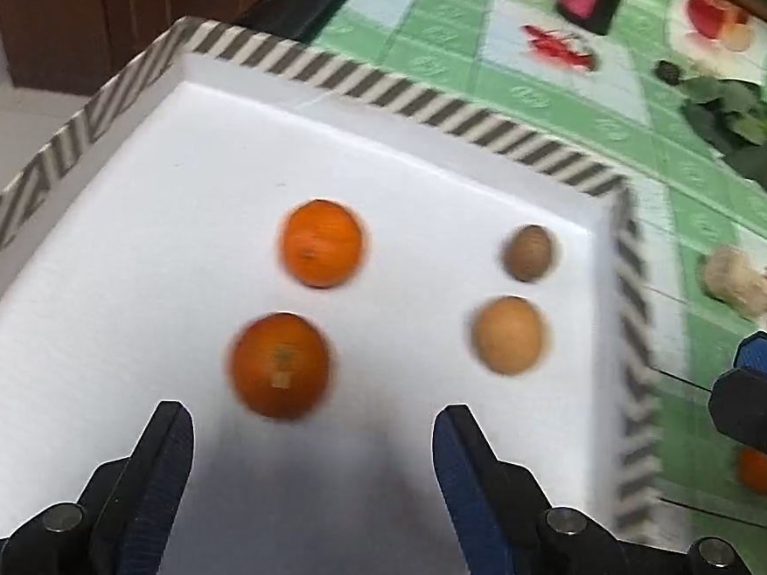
Operator: If you numbered the orange at column 319, row 248 and the brown nut-like ball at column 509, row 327 from right to left, which would get number 1: the orange at column 319, row 248 or the brown nut-like ball?
Robot: The brown nut-like ball
Operator: If this photo were printed as a transparency, would the brown nut-like ball appear on the right or left when viewed face-up?
Robot: Right
